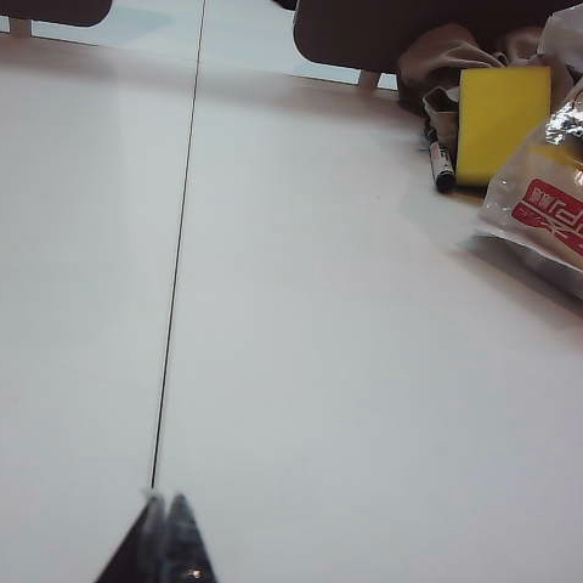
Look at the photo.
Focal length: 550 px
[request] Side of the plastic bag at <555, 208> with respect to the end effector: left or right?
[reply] Right
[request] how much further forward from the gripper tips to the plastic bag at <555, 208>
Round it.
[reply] 11 in
